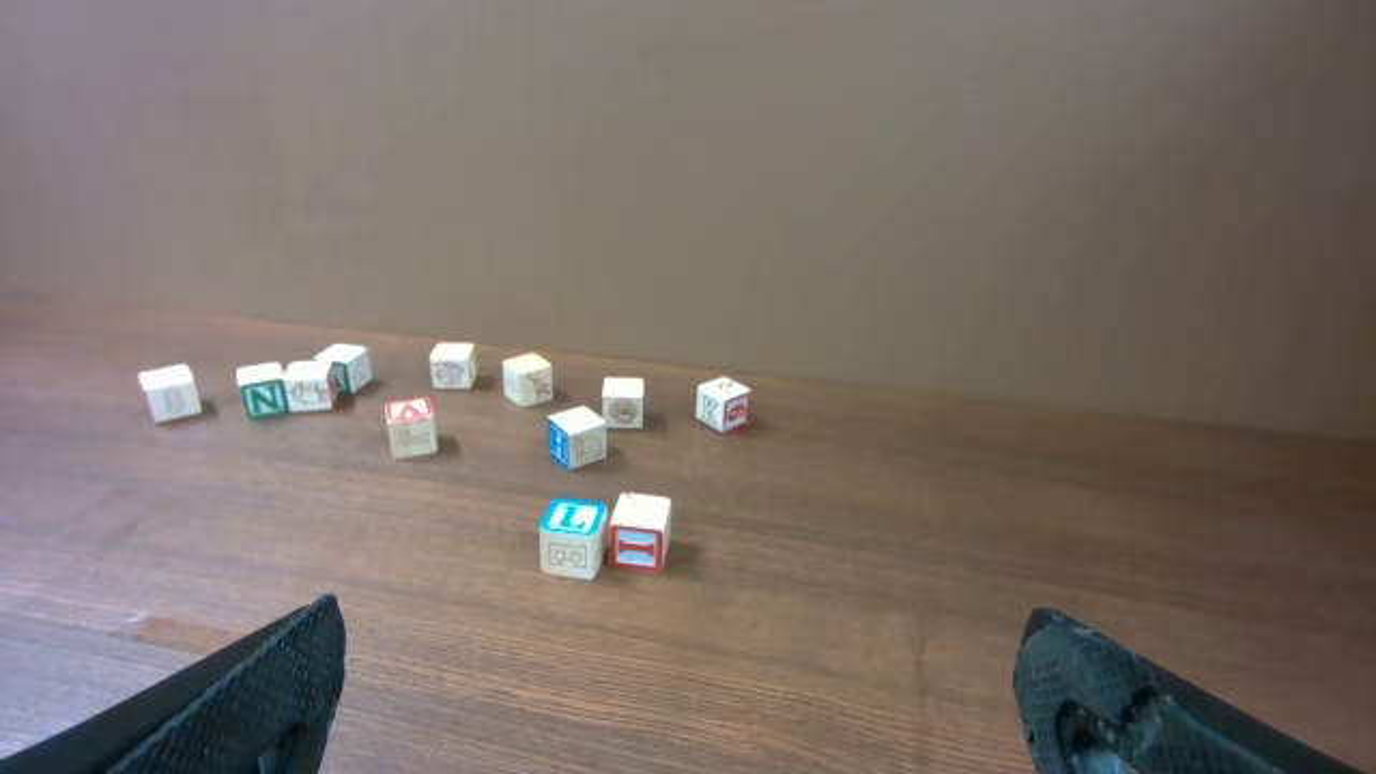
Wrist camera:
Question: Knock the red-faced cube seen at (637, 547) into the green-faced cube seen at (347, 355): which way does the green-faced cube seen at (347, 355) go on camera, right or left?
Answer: left

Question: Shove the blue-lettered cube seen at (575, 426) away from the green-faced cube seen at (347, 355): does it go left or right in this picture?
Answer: right

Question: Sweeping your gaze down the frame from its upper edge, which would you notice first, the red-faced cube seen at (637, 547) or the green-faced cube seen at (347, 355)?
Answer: the green-faced cube

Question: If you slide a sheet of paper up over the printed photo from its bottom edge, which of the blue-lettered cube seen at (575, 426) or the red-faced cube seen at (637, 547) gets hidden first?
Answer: the red-faced cube

